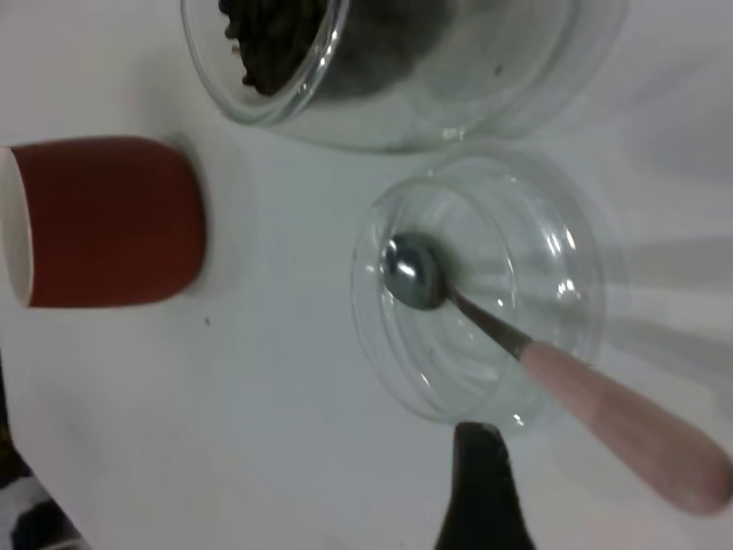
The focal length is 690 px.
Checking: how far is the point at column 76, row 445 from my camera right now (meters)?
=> I'd estimate 0.680 meters.
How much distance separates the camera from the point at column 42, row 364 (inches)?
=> I'd estimate 29.5 inches.
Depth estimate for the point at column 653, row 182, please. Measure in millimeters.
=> Around 175 millimeters.
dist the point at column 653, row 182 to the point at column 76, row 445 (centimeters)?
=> approx 64.0 centimeters
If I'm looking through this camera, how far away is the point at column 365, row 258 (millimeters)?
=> About 273 millimeters from the camera.
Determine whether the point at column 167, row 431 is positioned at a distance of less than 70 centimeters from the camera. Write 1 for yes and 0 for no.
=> 1
